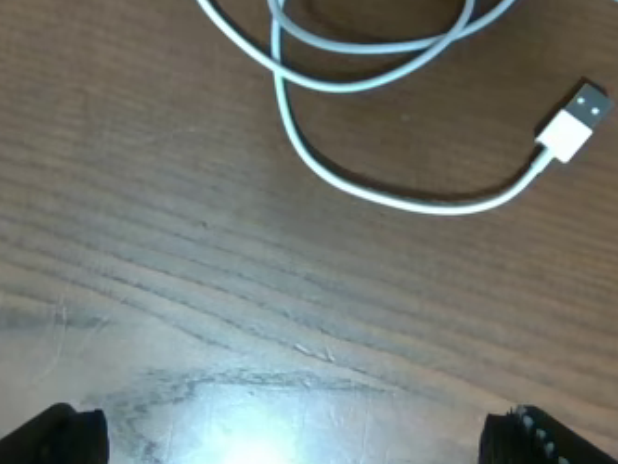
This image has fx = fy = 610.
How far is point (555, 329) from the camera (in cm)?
22.3
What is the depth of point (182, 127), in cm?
21.3
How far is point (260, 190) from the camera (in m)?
0.216
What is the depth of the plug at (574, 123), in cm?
21.6
